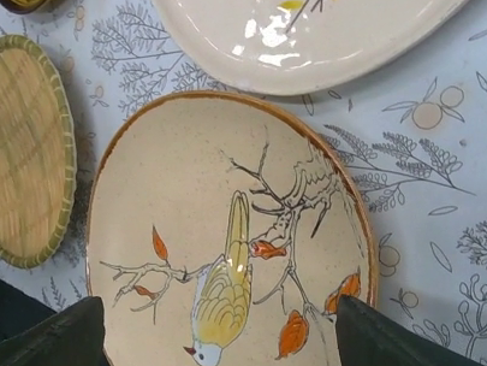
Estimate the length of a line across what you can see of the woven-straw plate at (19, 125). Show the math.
Real span ≈ 17.4 cm
Edges: (7, 35), (31, 266)
Span in pixels = √((31 - 7)² + (266 - 35)²) = 232 px
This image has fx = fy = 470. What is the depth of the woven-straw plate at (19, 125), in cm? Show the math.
Distance from the camera = focal length · real span / span in pixels = 470 · 17.4 / 232 = 35.2 cm
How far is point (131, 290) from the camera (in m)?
0.305
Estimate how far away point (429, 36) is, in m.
0.182
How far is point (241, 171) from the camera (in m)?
0.237
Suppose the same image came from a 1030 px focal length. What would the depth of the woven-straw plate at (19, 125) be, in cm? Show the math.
Distance from the camera = focal length · real span / span in pixels = 1030 · 17.4 / 232 = 77.2 cm
